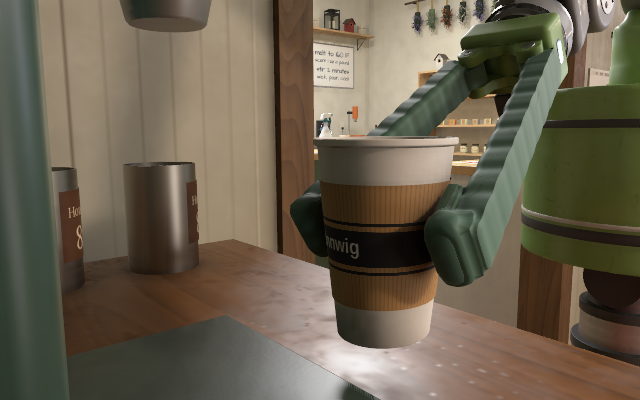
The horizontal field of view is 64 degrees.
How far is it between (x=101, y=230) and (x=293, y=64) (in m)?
0.446

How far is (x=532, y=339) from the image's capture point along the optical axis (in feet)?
1.258

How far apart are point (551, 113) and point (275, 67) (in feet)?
1.566

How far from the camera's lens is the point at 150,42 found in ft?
2.609

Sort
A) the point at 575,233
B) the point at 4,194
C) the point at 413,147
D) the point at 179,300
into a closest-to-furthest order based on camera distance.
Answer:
the point at 4,194
the point at 413,147
the point at 179,300
the point at 575,233

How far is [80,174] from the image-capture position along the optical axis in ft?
2.460

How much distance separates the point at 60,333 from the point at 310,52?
0.897m

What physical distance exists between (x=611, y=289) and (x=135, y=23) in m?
0.824

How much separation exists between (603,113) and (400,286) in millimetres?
578

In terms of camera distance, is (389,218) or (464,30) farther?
(464,30)

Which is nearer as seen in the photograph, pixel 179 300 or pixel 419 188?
pixel 419 188

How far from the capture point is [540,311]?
1.815m

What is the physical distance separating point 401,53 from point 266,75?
579.0 centimetres

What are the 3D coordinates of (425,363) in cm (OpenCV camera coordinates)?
(7.1, 11.1, 34.6)

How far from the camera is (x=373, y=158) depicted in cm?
25.0

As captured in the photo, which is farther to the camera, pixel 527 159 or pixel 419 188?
pixel 527 159

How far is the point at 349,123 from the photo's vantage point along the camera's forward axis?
6.392 m

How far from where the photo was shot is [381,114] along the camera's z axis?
6743 millimetres

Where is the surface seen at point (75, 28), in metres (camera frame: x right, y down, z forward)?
(-0.348, -0.244, 0.726)

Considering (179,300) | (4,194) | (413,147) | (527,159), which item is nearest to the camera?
(4,194)

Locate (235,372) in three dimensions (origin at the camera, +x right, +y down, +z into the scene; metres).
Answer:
(-0.048, 0.099, 0.292)

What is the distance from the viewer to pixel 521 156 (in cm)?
29.2

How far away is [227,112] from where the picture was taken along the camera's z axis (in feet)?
2.927
